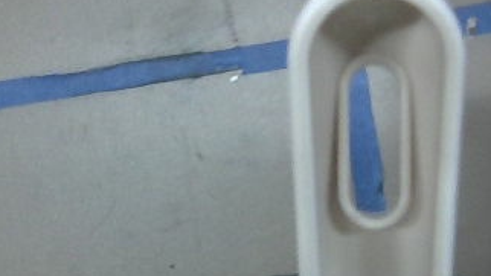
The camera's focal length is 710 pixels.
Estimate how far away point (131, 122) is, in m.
0.251
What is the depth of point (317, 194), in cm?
14.2
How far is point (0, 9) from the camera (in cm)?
26.1
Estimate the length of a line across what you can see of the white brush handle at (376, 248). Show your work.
Actual span: about 3.0 cm
Edges: (299, 248), (452, 248)
Span in pixels = 452 - 299 = 153 px
